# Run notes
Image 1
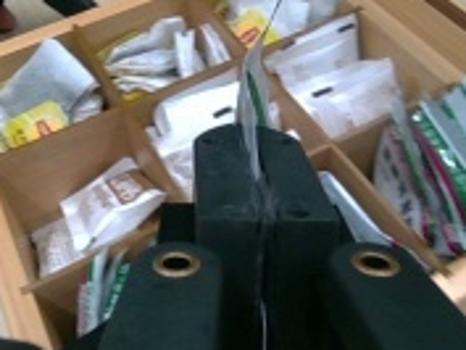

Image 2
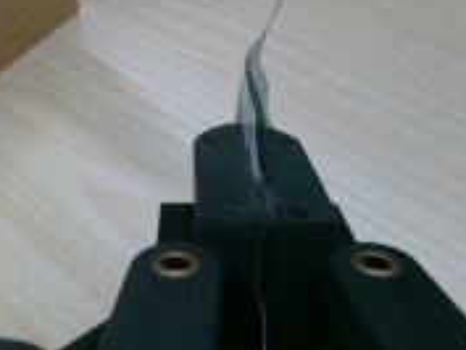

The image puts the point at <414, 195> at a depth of 9.7 inches.
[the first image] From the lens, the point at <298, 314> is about 3.3 inches away.
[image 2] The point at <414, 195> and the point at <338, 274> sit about 7.3 inches from each other.
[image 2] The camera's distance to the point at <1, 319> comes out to 8.2 inches.
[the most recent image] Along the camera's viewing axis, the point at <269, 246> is 3.2 inches out.
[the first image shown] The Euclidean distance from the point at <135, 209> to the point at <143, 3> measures 5.2 inches.
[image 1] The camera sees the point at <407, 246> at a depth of 8.8 inches.
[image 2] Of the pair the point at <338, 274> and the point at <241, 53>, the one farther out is the point at <241, 53>.
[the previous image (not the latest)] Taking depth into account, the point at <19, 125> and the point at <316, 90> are 5.9 inches apart.
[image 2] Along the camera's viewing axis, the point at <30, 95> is 10.5 inches out.
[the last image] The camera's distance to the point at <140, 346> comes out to 2.3 inches.
